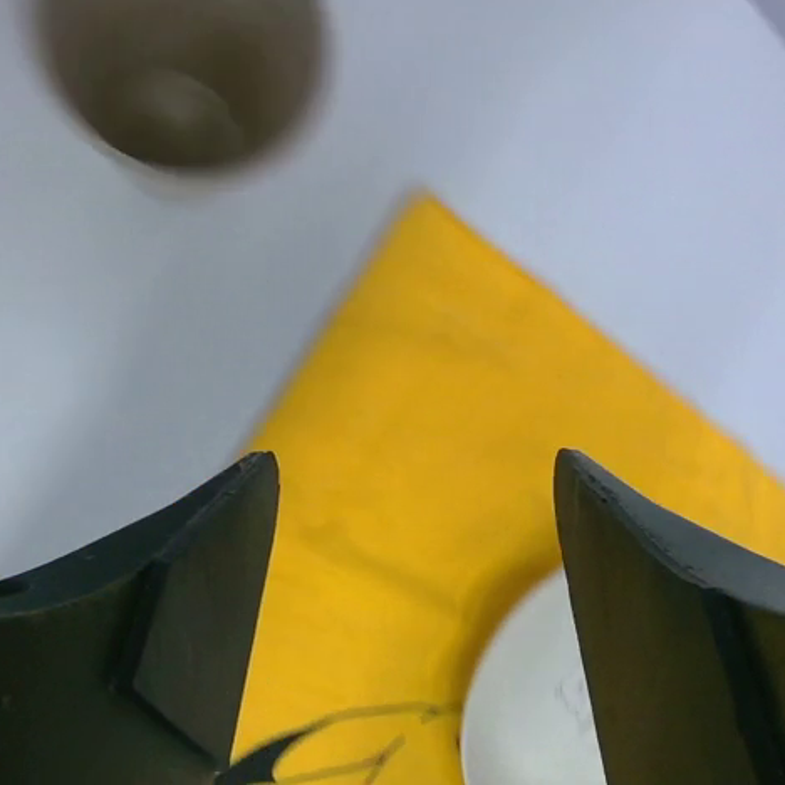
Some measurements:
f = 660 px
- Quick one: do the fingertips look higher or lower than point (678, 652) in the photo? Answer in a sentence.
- In the photo, the fingertips appear higher than point (678, 652).
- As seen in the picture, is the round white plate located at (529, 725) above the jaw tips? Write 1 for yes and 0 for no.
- 0.
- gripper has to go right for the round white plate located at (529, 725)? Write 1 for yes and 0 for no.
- 1
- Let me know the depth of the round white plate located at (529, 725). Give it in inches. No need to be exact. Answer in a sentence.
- From the viewpoint of this photo, the round white plate located at (529, 725) is 16 in away.
